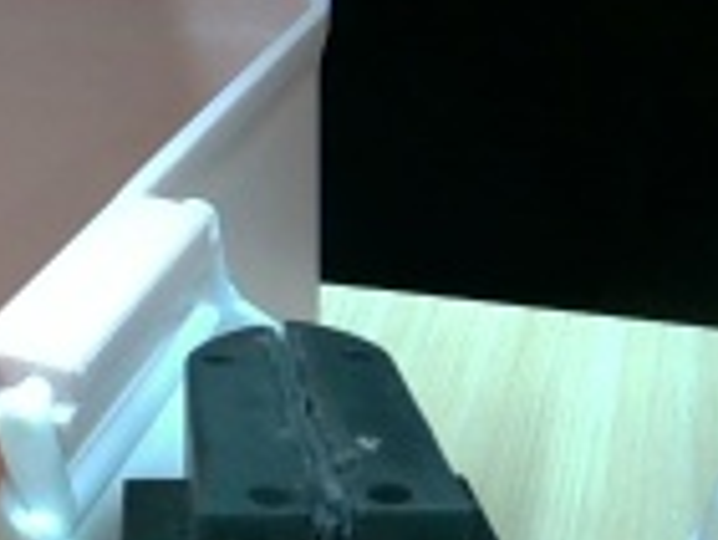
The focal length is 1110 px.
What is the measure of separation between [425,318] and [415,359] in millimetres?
22

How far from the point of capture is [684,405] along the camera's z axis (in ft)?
0.995

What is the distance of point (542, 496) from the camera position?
10.65 inches

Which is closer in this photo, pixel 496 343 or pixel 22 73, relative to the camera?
pixel 22 73

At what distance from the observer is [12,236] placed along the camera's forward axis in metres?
0.240

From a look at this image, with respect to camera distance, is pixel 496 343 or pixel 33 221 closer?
pixel 33 221

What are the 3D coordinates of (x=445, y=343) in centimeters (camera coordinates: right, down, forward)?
(2.4, 2.2, 33.0)

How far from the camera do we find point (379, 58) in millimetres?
722

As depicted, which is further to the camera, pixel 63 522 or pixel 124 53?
pixel 124 53

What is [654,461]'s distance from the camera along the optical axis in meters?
0.282

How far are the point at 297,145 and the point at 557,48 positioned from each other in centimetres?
52.3

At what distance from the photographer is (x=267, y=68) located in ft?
0.507

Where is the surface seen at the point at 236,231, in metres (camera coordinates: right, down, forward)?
(-0.017, -0.005, 0.151)

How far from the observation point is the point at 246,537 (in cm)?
7.5

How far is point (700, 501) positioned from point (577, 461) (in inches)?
1.16

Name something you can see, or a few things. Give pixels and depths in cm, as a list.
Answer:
- white latch [99, 384]: 8.3 cm

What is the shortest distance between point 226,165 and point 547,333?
0.687ft

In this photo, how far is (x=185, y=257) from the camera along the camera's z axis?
9.8 cm
